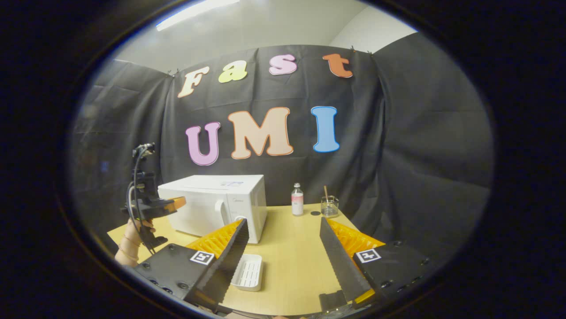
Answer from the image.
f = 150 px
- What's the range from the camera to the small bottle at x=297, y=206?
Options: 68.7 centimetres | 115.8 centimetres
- 68.7 centimetres
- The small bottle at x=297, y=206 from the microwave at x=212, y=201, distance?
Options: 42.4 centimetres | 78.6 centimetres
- 42.4 centimetres
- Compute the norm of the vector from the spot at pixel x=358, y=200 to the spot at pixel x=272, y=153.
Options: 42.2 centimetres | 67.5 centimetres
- 67.5 centimetres
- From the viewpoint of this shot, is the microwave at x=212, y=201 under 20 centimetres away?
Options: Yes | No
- No
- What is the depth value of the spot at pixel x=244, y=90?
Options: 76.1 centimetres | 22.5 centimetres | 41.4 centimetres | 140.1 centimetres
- 76.1 centimetres
